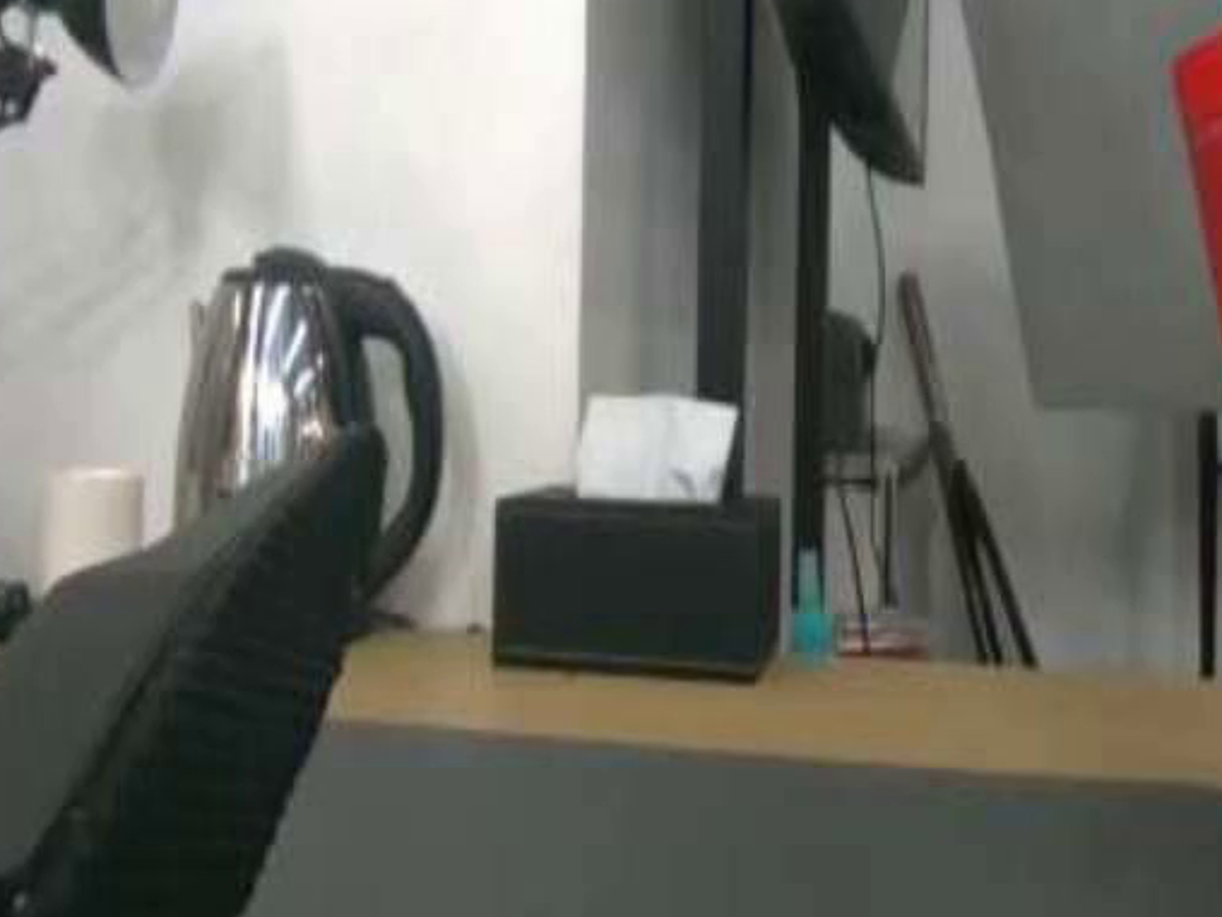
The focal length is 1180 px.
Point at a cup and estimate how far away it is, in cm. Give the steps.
Position in the image: (95, 513)
Endpoints: (42, 529), (140, 529)
Size in pixels = 140 - 42 = 98 px
Actual size ≈ 6.9 cm
Distance from the camera = focal length · actual size / size in pixels = 1180 · 6.9 / 98 = 83.1 cm
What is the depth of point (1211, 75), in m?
0.436
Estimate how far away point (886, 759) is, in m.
0.680
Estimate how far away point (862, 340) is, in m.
2.193
